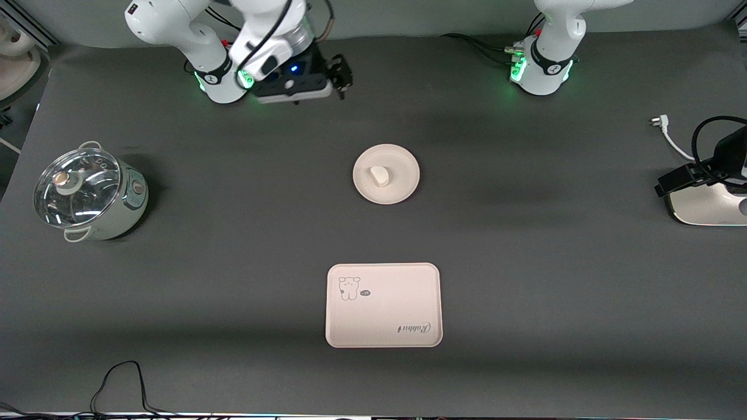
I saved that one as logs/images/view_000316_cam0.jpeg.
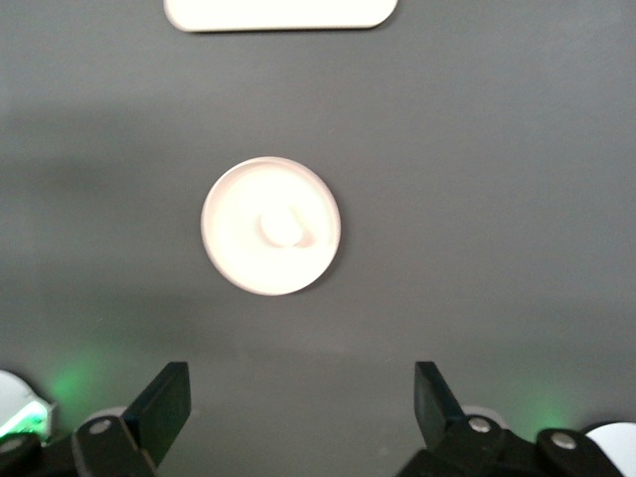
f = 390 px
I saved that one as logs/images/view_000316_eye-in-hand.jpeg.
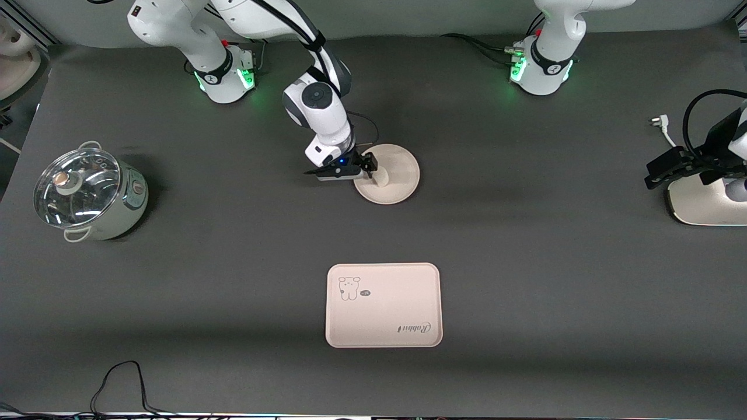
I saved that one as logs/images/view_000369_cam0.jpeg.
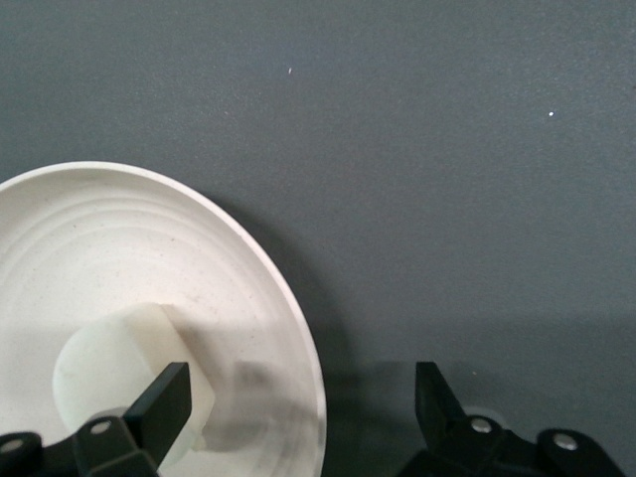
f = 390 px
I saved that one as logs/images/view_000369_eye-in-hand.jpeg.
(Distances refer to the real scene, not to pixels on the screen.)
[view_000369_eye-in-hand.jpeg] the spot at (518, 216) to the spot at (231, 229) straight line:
4.7 inches.
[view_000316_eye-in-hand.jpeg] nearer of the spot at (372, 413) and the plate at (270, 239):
The plate at (270, 239).
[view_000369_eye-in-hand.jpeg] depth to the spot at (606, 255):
6.1 inches.
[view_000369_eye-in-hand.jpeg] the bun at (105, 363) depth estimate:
5.6 inches.
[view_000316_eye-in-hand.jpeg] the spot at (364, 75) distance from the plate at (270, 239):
10.2 inches.
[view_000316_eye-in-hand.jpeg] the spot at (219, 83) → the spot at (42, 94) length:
10.8 inches.
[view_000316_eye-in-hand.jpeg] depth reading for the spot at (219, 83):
21.3 inches.
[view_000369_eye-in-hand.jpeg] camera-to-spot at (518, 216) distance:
6.3 inches.
